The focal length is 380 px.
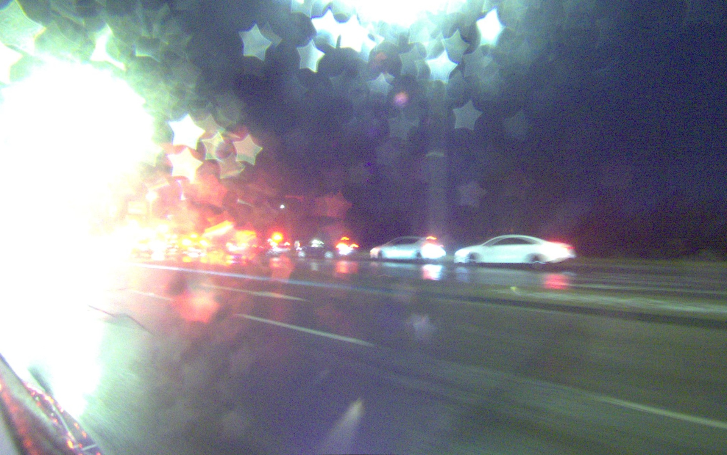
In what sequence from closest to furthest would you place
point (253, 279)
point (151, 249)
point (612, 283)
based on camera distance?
point (612, 283) < point (253, 279) < point (151, 249)

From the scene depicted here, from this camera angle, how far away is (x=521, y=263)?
1598 cm

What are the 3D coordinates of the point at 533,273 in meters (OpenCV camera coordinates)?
(7.25, 1.89, 15.63)

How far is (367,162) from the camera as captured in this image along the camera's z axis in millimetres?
45600

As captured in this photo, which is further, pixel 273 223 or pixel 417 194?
pixel 273 223

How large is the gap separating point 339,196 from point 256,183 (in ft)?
33.2

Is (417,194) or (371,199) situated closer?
(417,194)

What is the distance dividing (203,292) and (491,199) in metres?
24.8

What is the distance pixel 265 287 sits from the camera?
10781mm

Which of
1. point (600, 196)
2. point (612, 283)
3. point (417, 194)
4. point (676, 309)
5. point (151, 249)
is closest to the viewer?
point (676, 309)

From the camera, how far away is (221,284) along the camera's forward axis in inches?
479

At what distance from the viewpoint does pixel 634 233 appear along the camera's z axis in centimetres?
5134

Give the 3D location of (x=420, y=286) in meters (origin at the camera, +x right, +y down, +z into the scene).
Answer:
(1.54, 1.44, 9.25)

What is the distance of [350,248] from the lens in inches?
954

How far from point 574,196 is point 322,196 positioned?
31510 mm

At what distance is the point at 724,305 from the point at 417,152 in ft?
105

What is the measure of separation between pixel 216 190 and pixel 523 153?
1334 inches

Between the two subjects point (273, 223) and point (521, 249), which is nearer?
point (521, 249)

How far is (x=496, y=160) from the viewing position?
30132mm

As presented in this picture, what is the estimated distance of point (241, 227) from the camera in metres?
62.9

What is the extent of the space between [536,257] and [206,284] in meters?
12.7

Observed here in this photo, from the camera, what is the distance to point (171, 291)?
10.8 meters

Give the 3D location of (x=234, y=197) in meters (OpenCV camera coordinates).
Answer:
(-15.18, -3.42, 46.48)
